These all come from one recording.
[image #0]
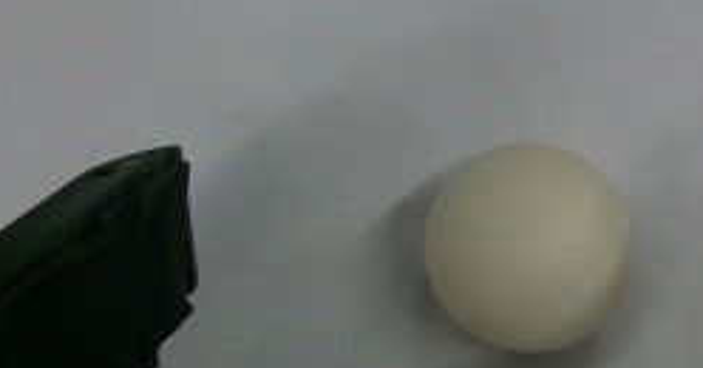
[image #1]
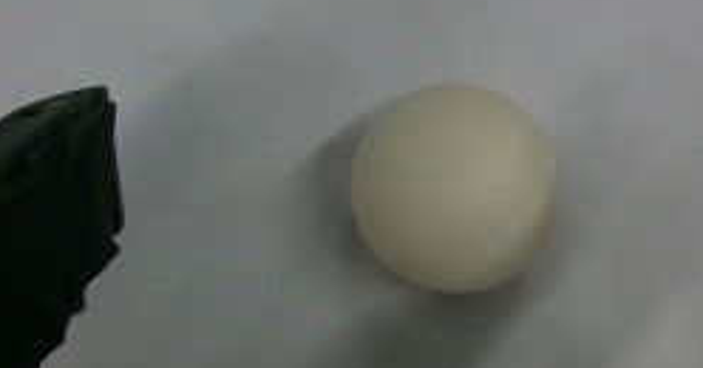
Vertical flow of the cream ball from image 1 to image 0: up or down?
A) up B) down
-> B)
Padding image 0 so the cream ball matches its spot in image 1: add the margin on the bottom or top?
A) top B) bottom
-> B)
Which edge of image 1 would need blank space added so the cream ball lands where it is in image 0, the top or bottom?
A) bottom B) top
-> B)
